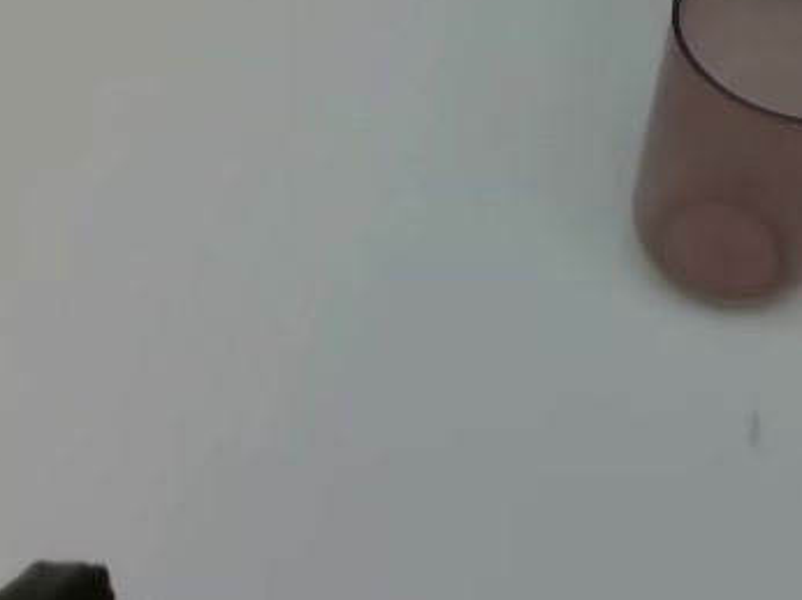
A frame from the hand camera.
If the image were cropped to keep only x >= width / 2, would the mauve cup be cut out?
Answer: No
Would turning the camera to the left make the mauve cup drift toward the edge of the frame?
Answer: Yes
